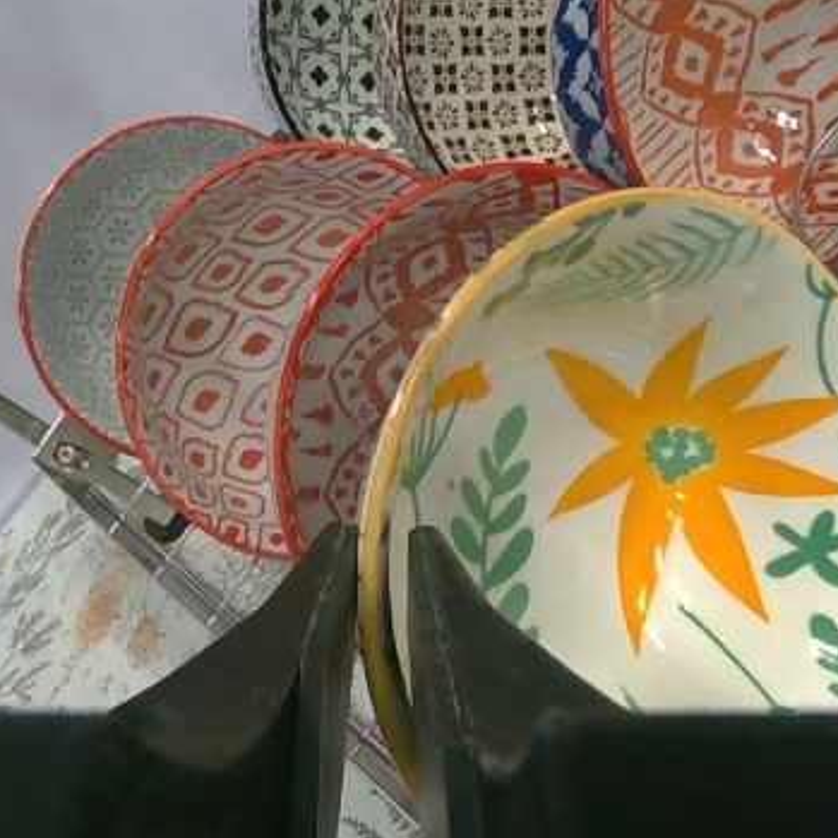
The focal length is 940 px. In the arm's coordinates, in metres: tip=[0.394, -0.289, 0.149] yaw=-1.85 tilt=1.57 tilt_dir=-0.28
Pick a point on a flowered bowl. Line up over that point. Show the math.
Flowered bowl: pixel (644, 431)
Spot straight below the gripper: (664, 795)
Offset right in the image ~ 0.036 m, ignoring height (the point only appears left of the landing spot because of the viewpoint)
Offset up in the image ~ 0.042 m
Image right, in the arm's axes = (cos(yaw), sin(yaw)) = (cos(-1.85), sin(-1.85)) = (-0.276, -0.961)
Image up, in the arm's axes = (-sin(yaw), cos(yaw)) = (0.961, -0.276)
Move = offset right * image right + offset up * image up = 0.036 * (-0.276, -0.961) + 0.042 * (0.961, -0.276) = (0.030, -0.046) m
New position = tip + move = (0.394, -0.289) + (0.030, -0.046) = (0.424, -0.335) m
Length of the move = sqrt(0.030**2 + (-0.046)**2) = 0.055 m
Lined up to begin with (within 0.02 m)? 0.055 >= 0.02, so no
